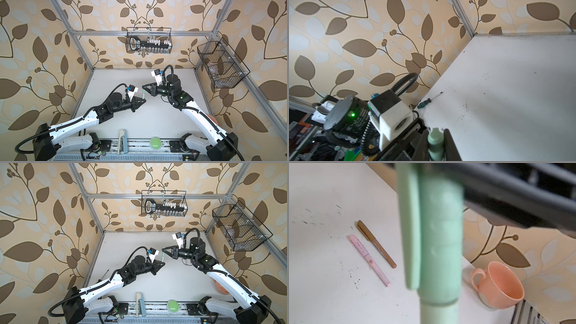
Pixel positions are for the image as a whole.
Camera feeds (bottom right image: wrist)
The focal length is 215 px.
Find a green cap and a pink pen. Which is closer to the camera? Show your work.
Green cap: at (440, 238), depth ≈ 5.5 cm
Pink pen: at (368, 259), depth ≈ 46.0 cm
Compare the depths: 5.5 < 46.0
Closer to the camera: green cap
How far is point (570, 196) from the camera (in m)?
0.060
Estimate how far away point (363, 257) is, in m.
0.462
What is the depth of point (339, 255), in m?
0.434
